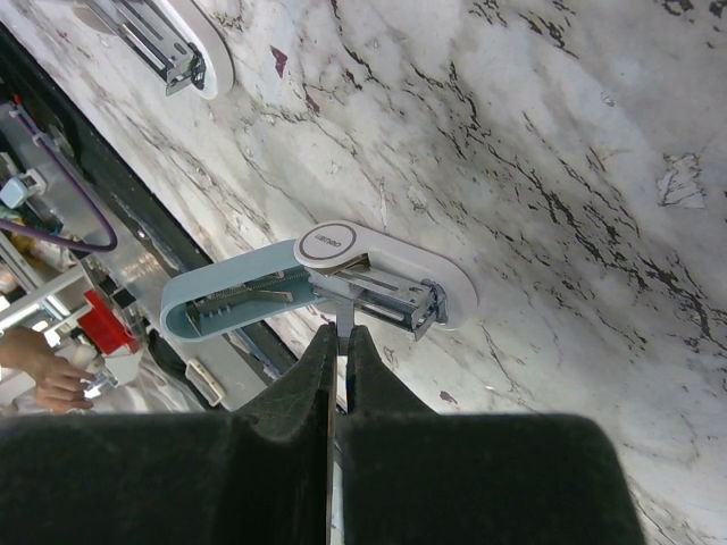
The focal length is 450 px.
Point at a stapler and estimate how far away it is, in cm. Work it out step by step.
Position in the image: (347, 266)
Edge pixels: (181, 275), (475, 296)
Size in pixels = sqrt((475 - 181)**2 + (296 - 275)**2) = 295 px
True size ~ 10.6 cm
Distance = focal length * true size / size in pixels = 450 * 10.6 / 295 = 16.2 cm
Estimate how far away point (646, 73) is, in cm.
7.7
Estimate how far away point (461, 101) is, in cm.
10.5
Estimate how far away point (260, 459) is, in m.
0.04
